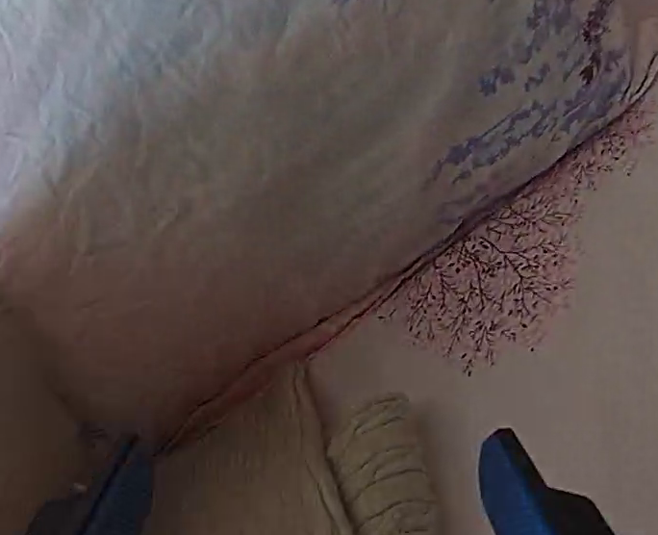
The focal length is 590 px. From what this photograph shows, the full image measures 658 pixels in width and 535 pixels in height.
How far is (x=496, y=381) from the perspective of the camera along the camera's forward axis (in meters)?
0.22

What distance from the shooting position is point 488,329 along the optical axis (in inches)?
9.64

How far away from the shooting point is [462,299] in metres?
0.27

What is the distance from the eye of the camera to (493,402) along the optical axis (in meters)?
0.22

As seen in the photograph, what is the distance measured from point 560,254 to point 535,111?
65mm

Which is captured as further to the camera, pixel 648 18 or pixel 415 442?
pixel 648 18

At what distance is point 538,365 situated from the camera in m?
0.21

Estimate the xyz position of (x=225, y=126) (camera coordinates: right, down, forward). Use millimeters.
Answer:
(-40, -54, 221)

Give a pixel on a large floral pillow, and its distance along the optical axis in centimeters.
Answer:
(177, 34), 20.5 centimeters

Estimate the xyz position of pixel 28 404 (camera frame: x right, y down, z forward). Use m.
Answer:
(-0.139, 0.062, 0.243)

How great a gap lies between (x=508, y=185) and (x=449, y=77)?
67 millimetres

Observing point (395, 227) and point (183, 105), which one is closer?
point (183, 105)

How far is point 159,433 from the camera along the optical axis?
0.31 meters

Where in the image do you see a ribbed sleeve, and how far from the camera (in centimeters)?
(398,515), 20.4 centimeters

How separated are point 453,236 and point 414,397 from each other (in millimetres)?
87

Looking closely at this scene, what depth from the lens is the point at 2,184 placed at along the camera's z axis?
223 mm

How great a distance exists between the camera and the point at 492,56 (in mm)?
231

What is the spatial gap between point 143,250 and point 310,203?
2.88 inches
